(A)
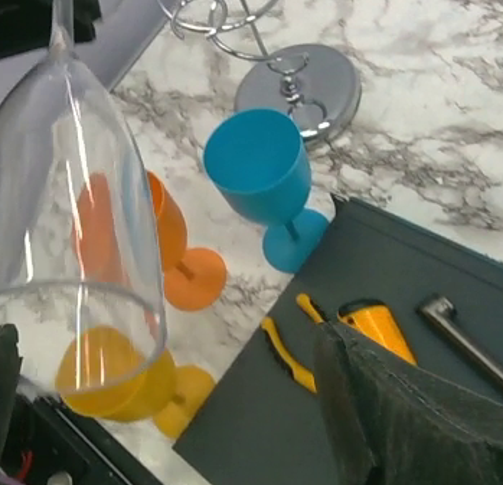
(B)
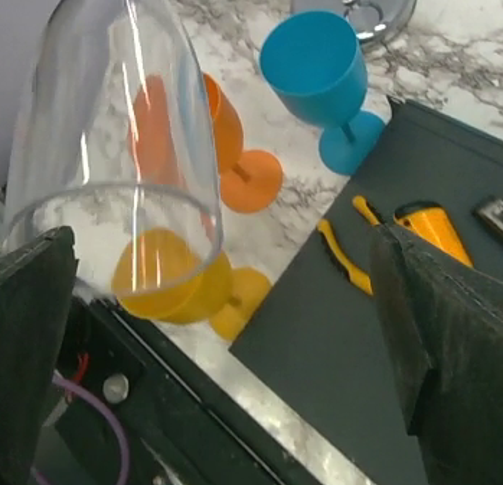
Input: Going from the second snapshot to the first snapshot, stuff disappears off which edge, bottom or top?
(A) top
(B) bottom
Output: B
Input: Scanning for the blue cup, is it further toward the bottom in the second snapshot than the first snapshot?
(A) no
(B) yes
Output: A
